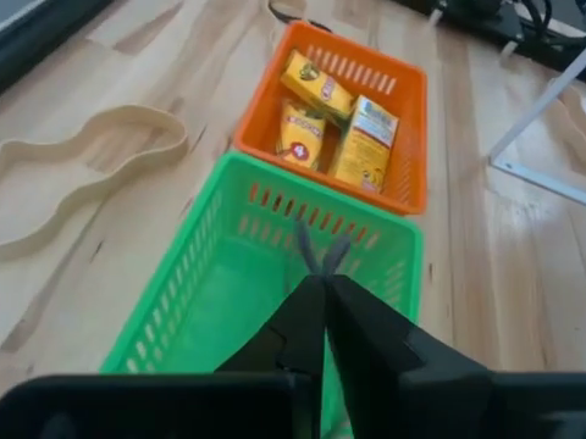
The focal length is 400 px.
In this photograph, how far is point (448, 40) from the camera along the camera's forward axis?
48.8cm

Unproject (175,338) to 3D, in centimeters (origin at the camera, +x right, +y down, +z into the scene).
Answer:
(-5.8, 5.9, 19.3)

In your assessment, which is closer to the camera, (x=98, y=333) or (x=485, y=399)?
(x=485, y=399)

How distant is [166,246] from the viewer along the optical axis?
0.227 meters

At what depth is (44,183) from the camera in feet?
0.749

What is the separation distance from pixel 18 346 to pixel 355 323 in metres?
0.175

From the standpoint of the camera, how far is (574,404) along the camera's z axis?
0.115ft

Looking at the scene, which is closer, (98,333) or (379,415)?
(379,415)

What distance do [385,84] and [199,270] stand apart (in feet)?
0.698

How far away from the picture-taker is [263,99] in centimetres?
24.7

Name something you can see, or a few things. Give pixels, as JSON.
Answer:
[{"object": "large tan rubber band", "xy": [47, 171]}, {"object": "thin tan rubber band", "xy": [177, 149]}]

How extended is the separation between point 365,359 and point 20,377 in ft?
0.566

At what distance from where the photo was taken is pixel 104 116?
0.856 ft

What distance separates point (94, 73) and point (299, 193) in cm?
19.4

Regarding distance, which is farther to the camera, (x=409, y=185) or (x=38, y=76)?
(x=38, y=76)

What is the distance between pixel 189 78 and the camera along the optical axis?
0.317 m

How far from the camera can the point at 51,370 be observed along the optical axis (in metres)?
0.177

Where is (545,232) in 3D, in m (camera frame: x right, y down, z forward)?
(0.213, 0.011, 0.330)
